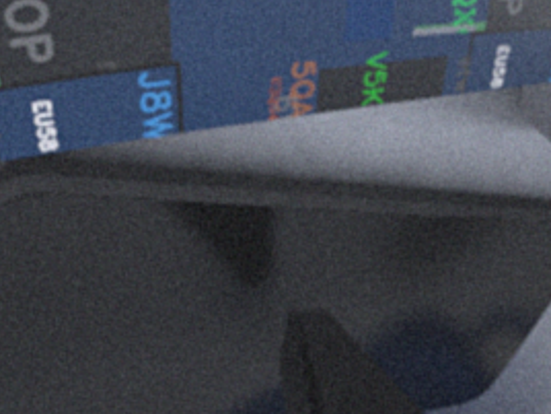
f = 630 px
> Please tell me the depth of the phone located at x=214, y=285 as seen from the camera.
~4.4 in
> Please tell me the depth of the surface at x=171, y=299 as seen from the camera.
~4.3 in
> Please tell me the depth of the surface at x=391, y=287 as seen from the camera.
~5.1 in
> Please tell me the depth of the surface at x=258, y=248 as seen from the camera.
~4.3 in
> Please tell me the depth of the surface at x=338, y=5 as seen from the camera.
~2.7 in
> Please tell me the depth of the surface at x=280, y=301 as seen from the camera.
~4.7 in
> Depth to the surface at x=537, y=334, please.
~7.4 in
